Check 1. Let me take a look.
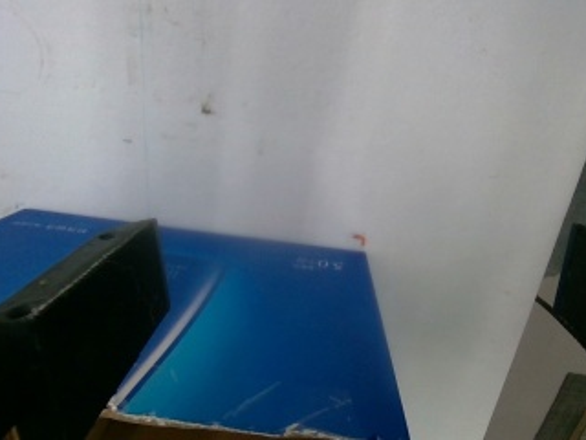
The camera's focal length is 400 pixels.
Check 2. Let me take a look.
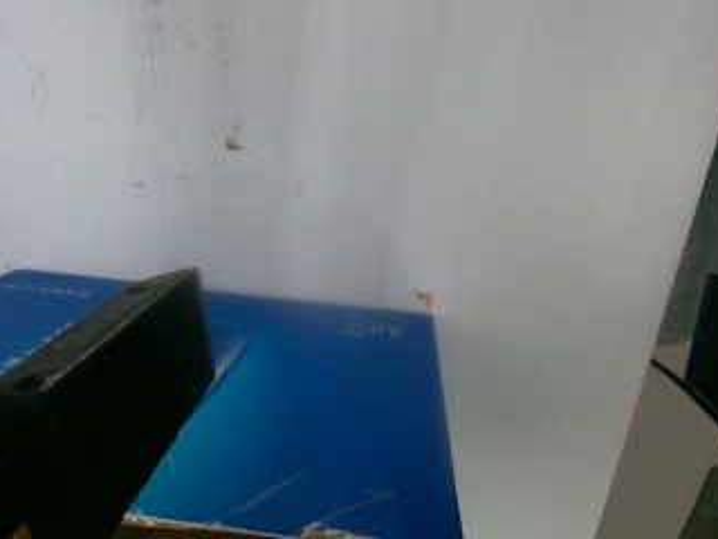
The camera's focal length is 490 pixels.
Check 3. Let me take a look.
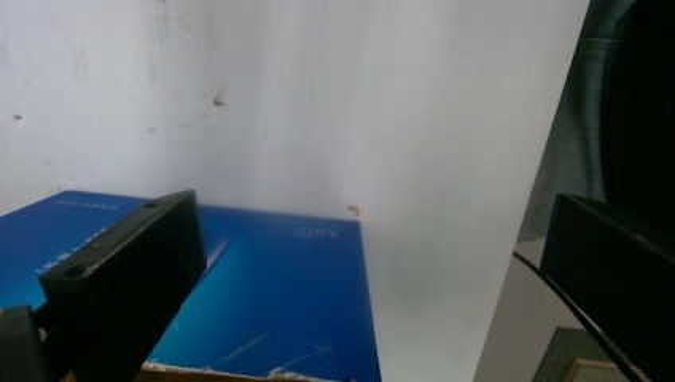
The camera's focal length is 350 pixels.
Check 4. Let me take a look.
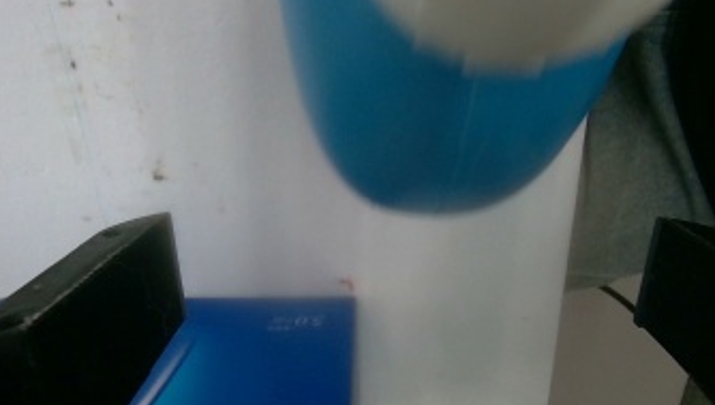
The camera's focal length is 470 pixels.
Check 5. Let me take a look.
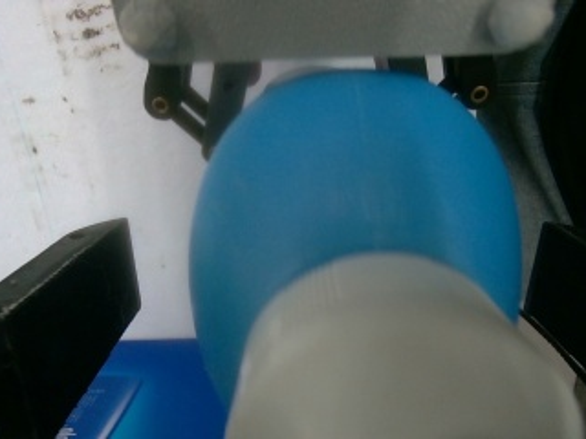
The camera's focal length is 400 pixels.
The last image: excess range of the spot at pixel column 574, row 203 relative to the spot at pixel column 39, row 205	0.076 m.
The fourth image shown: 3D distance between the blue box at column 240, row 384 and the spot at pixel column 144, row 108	0.165 m.
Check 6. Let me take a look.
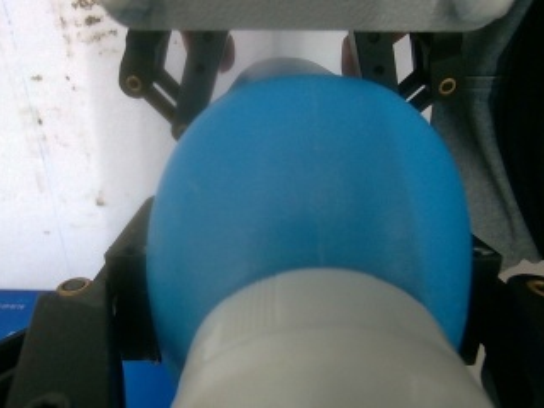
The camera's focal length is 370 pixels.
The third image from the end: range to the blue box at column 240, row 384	0.230 m.
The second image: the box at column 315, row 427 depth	0.182 m.
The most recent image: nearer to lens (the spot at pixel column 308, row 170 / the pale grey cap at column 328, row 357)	The pale grey cap at column 328, row 357.
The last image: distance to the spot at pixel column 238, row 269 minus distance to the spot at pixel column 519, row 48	-0.276 m.
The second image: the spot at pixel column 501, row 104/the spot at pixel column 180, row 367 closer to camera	The spot at pixel column 180, row 367.
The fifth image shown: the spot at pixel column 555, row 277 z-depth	0.084 m.
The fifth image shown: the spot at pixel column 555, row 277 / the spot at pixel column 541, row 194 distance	0.335 m.
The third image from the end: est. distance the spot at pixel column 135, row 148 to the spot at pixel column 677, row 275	0.279 m.
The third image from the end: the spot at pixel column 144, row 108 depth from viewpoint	0.272 m.
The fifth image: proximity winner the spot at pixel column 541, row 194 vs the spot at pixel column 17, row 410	The spot at pixel column 17, row 410.
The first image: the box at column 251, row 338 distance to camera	0.186 m.
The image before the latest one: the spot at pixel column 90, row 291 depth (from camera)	0.079 m.
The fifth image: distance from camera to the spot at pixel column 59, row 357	0.069 m.
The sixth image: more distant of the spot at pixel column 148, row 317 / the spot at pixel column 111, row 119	The spot at pixel column 111, row 119.
